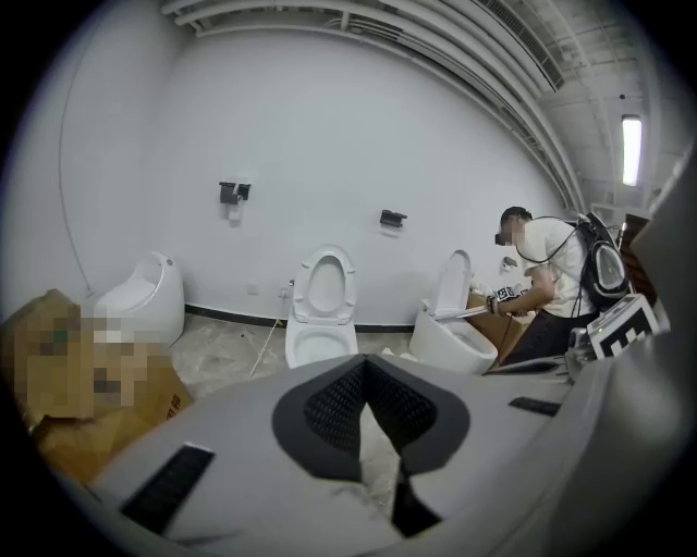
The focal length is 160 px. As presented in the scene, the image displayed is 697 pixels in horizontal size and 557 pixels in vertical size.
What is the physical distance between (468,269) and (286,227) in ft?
4.77

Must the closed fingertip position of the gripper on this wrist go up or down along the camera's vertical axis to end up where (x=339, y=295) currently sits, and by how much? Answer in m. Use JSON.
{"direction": "down", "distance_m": 0.070}

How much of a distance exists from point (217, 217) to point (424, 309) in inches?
66.00

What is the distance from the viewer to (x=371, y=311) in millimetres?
1449

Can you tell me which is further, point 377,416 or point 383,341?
point 383,341

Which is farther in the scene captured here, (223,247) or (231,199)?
(223,247)

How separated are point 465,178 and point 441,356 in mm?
1506

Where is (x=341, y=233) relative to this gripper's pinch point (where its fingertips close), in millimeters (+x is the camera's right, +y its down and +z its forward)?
(-135, -348, 1042)

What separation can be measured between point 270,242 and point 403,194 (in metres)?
1.03

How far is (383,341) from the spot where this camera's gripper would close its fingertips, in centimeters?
146.9

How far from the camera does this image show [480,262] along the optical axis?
1573mm

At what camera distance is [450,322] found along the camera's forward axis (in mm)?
1149

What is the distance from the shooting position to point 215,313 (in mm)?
1101

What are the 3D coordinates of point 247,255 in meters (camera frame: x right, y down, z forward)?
(-0.800, -0.138, 1.042)

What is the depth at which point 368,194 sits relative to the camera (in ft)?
3.60

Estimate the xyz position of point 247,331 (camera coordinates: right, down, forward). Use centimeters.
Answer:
(-89.7, 46.1, 113.3)

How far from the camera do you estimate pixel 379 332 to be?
1.54 metres

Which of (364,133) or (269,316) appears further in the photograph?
(269,316)

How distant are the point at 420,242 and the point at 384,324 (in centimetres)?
83.9

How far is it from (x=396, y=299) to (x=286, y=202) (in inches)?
46.84

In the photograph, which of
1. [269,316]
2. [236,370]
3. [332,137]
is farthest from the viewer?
[269,316]

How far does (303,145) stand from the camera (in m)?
0.88

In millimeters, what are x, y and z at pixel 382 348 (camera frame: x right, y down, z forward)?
(205, 649, 1344)

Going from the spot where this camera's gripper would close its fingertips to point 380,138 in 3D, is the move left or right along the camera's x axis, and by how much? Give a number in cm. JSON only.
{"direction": "right", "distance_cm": 14.4}

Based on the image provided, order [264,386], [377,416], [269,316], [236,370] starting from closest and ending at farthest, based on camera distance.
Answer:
[264,386] < [377,416] < [236,370] < [269,316]

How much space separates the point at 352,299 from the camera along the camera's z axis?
36.70 inches

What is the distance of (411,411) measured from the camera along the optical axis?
0.06m
